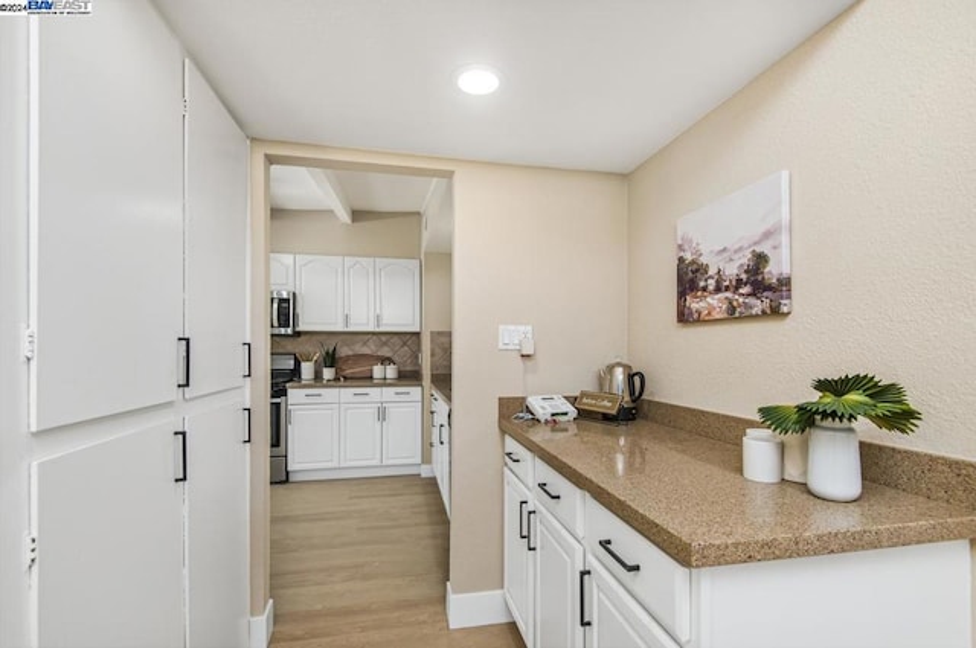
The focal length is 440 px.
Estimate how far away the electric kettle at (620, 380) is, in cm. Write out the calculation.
Opposite edges: (599, 382), (646, 382)
Actual span ≈ 22.6 cm
Span in the image = 646 − 599 = 47 px
Distance = focal length × actual span / span in the image = 440 × 22.6 / 47 = 211.6 cm
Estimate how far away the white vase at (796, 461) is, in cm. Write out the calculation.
Opposite edges: (795, 434), (796, 483)
Actual span ≈ 12.9 cm
Span in the image = √((796 − 795)² + (483 − 434)²) = 49 px
Distance = focal length × actual span / span in the image = 440 × 12.9 / 49 = 115.8 cm
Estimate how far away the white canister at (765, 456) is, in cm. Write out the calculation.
Opposite edges: (762, 428), (762, 483)
Actual span ≈ 14.7 cm
Span in the image = 483 − 428 = 55 px
Distance = focal length × actual span / span in the image = 440 × 14.7 / 55 = 117.6 cm
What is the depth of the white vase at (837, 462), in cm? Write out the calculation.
Opposite edges: (835, 423), (835, 502)
Actual span ≈ 18.2 cm
Span in the image = 502 − 423 = 79 px
Distance = focal length × actual span / span in the image = 440 × 18.2 / 79 = 101.4 cm
